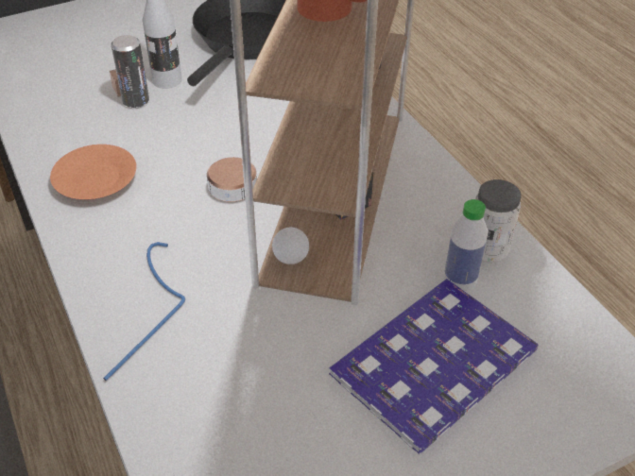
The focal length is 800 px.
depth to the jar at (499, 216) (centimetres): 118.1
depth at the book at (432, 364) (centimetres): 109.8
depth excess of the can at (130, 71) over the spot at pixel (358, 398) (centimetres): 40.3
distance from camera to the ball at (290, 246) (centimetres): 120.0
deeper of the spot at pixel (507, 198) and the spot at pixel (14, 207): spot at pixel (14, 207)
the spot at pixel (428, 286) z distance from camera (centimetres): 121.7
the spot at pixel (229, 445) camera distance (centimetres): 102.2
